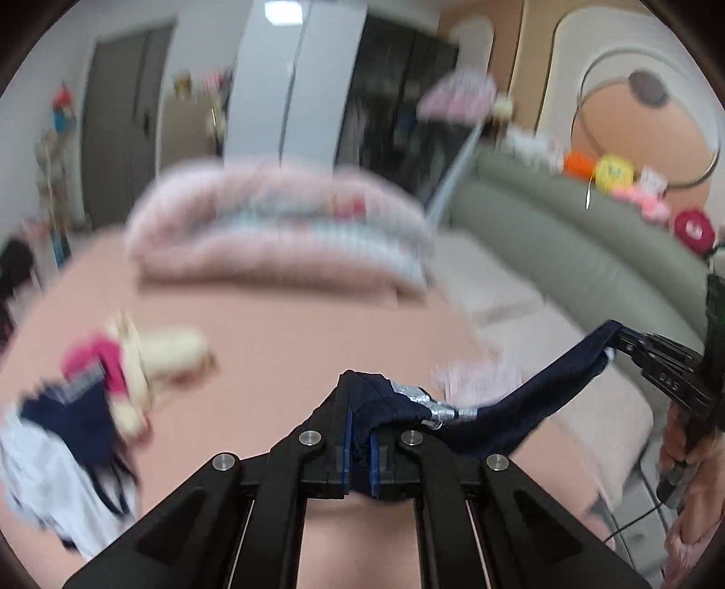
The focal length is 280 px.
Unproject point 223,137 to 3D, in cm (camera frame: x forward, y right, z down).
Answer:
(142.9, -88.7, -112.8)

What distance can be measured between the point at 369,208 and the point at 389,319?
1.035 ft

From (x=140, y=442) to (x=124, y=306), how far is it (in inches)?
17.50

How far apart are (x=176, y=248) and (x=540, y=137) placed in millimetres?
1560

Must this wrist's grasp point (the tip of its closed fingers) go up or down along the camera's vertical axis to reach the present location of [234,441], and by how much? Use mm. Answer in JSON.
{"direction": "down", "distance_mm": 191}

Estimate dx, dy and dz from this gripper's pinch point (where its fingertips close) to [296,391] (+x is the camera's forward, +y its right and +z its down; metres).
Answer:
(0.394, -0.122, 0.127)

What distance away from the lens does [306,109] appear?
1470mm

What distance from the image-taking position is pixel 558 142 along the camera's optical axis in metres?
0.878

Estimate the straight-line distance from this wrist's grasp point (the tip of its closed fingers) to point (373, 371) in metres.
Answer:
0.488

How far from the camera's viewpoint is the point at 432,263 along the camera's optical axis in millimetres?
1075

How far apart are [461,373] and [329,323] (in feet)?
1.155

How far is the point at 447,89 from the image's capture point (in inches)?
54.59

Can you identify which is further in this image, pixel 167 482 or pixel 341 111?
pixel 341 111

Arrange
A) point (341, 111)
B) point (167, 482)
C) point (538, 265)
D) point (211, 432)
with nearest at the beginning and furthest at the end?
point (167, 482), point (211, 432), point (538, 265), point (341, 111)

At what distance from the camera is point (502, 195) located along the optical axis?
3.764ft

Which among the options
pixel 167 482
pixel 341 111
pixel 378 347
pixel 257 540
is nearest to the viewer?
pixel 257 540

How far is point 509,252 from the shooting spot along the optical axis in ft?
3.680

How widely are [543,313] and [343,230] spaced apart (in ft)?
2.443

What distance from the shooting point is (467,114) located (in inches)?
52.33

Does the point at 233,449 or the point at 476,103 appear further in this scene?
the point at 476,103

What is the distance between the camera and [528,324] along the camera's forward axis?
80.0 centimetres

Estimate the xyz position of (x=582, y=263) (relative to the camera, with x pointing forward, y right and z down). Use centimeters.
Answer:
(78.8, 84.0, -17.3)

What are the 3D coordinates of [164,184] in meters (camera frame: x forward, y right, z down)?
(0.626, -0.578, -0.375)

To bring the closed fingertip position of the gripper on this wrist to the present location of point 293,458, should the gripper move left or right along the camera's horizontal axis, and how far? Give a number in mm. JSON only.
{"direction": "left", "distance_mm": 19}

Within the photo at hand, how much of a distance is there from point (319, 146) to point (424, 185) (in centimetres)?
93.8

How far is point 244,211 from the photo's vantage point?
669 millimetres

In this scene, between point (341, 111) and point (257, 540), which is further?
point (341, 111)
